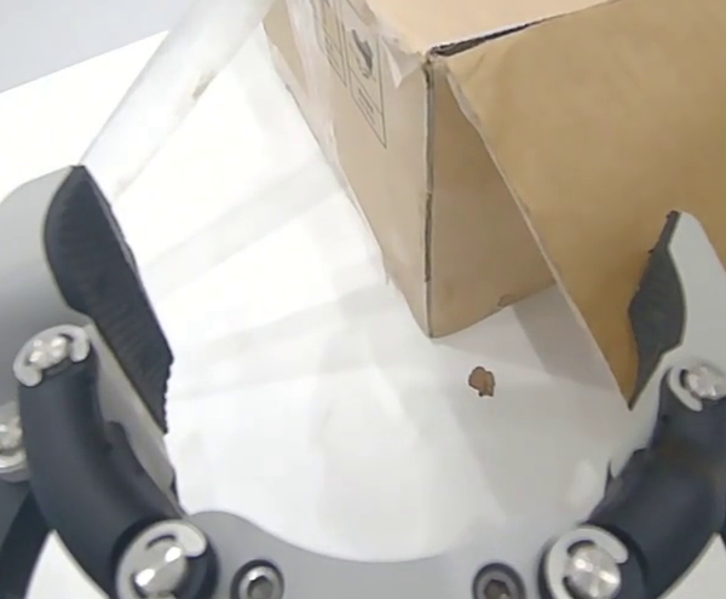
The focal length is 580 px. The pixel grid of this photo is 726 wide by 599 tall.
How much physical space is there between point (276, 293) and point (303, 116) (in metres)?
0.120

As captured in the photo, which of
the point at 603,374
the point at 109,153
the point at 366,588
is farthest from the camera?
the point at 603,374

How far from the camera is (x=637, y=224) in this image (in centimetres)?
12.4

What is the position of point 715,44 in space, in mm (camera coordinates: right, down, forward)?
(86, -61, 129)

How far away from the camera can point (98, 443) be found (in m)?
0.074

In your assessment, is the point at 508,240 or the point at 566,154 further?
the point at 508,240

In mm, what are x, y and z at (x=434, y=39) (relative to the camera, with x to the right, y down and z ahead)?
(20, -70, 147)

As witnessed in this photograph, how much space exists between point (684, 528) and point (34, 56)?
175.4 cm

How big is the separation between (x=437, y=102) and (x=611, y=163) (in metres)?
0.050

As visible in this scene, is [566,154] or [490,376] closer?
[566,154]

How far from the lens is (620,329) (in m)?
0.124

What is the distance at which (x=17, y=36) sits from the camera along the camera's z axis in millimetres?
1465

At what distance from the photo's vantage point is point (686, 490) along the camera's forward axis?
73 mm

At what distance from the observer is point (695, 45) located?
0.422ft

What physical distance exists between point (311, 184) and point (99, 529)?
0.911 ft

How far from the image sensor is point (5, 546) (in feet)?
0.262

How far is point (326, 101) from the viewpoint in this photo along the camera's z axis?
0.860ft

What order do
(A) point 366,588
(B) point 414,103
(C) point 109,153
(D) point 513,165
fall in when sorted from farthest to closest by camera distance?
(C) point 109,153 > (B) point 414,103 > (D) point 513,165 > (A) point 366,588

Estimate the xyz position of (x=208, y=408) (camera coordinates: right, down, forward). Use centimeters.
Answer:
(-7.0, 4.8, 27.5)

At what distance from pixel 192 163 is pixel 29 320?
283 millimetres

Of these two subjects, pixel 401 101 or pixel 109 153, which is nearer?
pixel 401 101

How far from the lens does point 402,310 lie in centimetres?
28.9

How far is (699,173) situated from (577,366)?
0.155 metres
